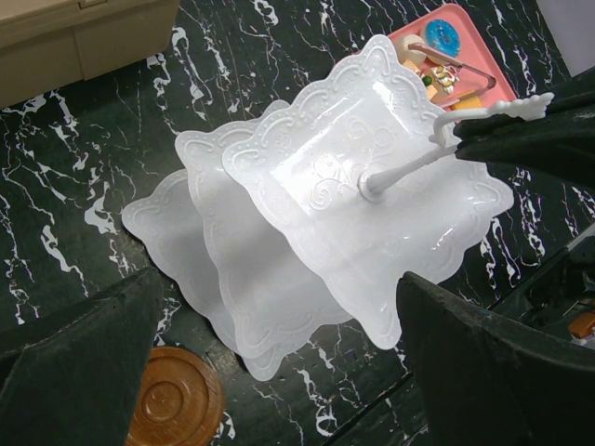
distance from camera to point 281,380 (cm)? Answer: 47.4
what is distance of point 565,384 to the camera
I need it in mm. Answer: 62
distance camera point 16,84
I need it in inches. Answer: 14.4
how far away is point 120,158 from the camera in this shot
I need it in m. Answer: 0.441
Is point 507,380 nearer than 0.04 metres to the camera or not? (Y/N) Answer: N
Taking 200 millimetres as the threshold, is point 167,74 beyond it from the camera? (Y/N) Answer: Y
